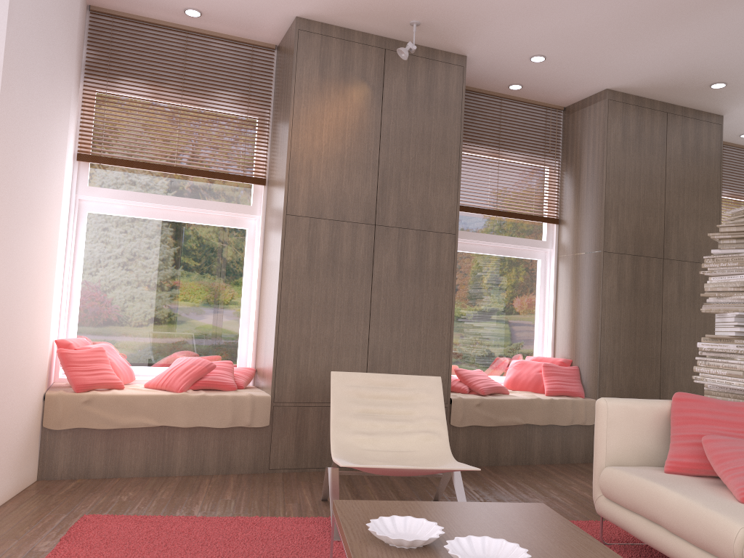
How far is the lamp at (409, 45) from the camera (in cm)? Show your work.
Endpoints: (420, 22), (402, 59)
Real size: about 29.2 cm
Apparent size = sqrt((420 - 402)^2 + (59 - 22)^2) = 41 px
Focal length: about 640 px
Distance from the camera = focal length * real size / apparent size = 640 * 29.2 / 41 = 455.8 cm
